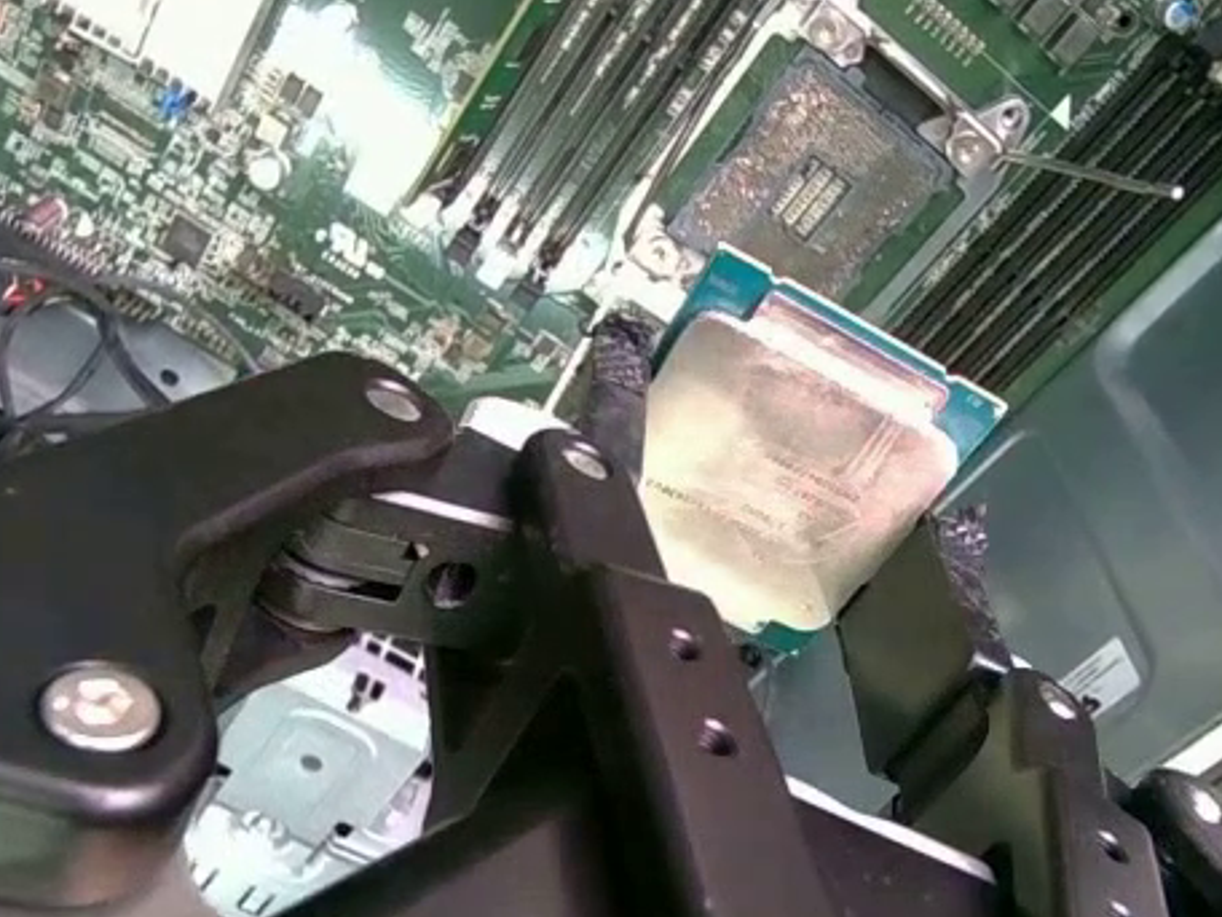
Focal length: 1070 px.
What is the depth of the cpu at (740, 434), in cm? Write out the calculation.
True size ≈ 4.2 cm
Edges: (652, 379), (902, 535)
Size in pixels = √((902 - 652)² + (535 - 379)²) = 295 px
Distance from the camera = focal length · true size / size in pixels = 1070 · 4.2 / 295 = 15.2 cm
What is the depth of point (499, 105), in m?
0.26
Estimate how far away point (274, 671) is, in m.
0.10
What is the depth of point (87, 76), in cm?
27.1
